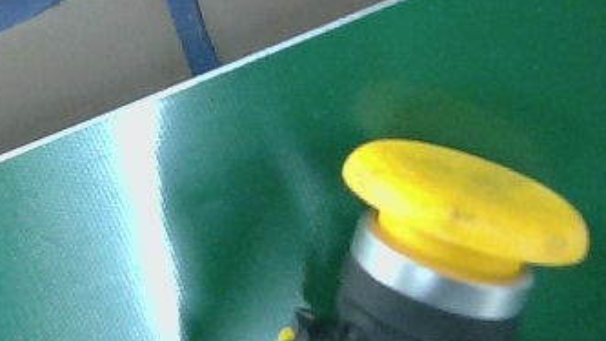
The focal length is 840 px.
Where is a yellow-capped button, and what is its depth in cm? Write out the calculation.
Location: (459, 212)
Edge pixels: (343, 172), (581, 259)
Apparent span = sqrt((581 - 343)^2 + (259 - 172)^2) = 253 px
True span ≈ 4.2 cm
Depth = focal length * true span / apparent span = 840 * 4.2 / 253 = 13.9 cm
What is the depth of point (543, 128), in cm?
14.8
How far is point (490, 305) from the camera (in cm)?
13.5
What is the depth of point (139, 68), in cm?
23.6
